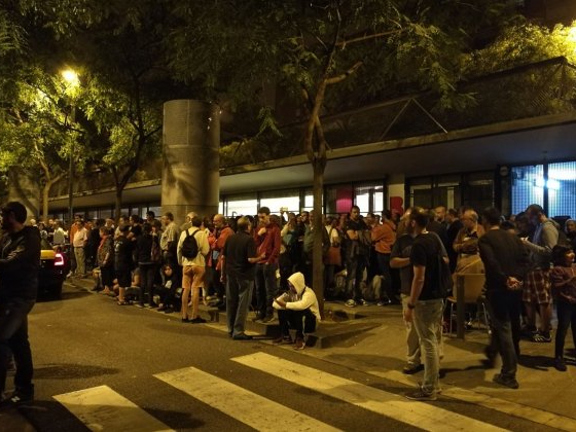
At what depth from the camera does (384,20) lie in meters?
9.37

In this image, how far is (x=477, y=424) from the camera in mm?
5038

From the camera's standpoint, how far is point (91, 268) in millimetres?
19600

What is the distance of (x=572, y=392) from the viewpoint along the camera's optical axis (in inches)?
230

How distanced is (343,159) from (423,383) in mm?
9966

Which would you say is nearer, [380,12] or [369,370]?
[369,370]

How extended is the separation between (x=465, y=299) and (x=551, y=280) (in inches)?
53.6

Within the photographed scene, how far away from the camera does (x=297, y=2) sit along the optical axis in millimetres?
9397

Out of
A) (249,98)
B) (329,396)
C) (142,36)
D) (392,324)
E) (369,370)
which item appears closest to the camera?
(329,396)

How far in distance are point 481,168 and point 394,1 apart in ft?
23.0

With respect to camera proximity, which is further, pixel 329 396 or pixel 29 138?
pixel 29 138

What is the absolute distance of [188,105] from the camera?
14.7m

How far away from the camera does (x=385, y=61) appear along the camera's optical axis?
10.8 metres

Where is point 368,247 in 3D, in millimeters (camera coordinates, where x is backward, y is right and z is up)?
(-11220, 1705, -662)

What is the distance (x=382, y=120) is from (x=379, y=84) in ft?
11.3

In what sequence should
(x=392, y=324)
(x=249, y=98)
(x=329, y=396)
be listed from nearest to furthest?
1. (x=329, y=396)
2. (x=392, y=324)
3. (x=249, y=98)

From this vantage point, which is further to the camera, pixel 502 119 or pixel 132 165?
pixel 132 165

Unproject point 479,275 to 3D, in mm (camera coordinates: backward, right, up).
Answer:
(-7542, 2730, -841)

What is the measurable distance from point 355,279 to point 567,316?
5.12 meters

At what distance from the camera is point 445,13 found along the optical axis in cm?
1041

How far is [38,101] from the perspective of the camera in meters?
18.6

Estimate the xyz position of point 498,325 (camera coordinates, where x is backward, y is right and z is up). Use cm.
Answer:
(-608, 242, -126)

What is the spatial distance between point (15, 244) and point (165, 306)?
623 cm
